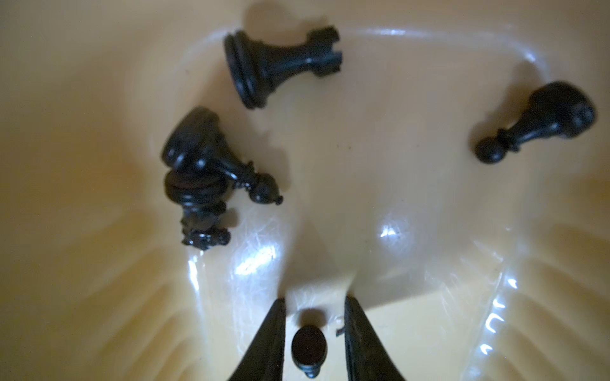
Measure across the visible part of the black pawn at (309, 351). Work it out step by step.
Actual span ≈ 1.5 cm
Endpoints: (291, 351), (327, 351)
Apparent span = 327 - 291 = 36 px
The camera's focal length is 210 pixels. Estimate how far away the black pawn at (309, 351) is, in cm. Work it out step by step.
Distance from the camera = focal length · actual span / apparent span = 210 · 1.5 / 36 = 8.8 cm
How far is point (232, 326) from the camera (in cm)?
10.2
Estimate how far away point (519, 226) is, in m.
0.083
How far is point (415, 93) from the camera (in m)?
0.069
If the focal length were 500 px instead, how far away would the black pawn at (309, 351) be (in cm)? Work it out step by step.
Distance from the camera = focal length · actual span / apparent span = 500 · 1.5 / 36 = 20.8 cm
